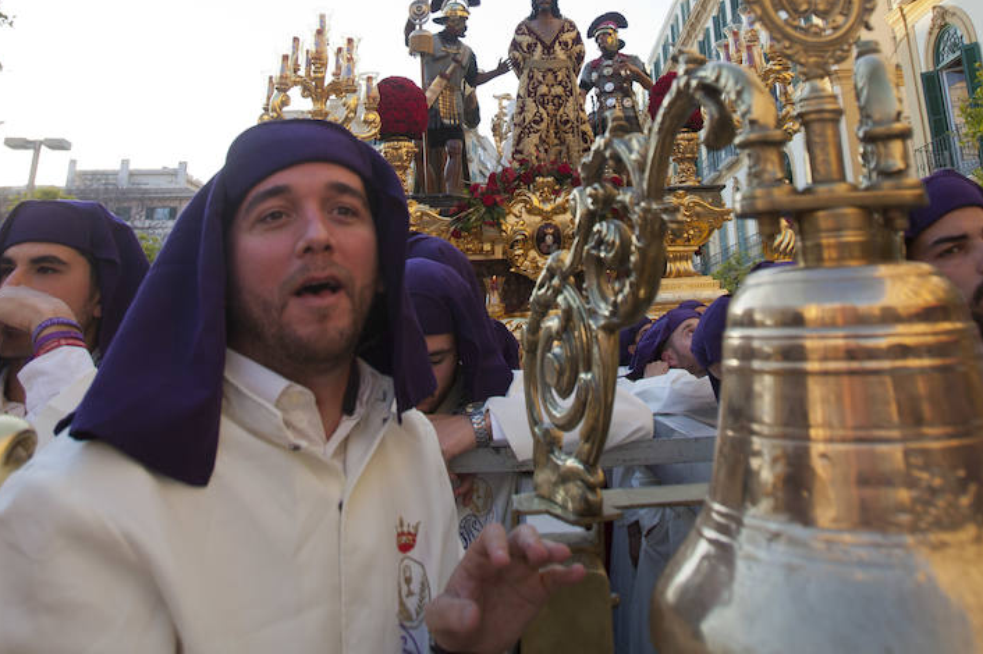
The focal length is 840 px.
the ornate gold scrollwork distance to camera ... 1.36 meters.
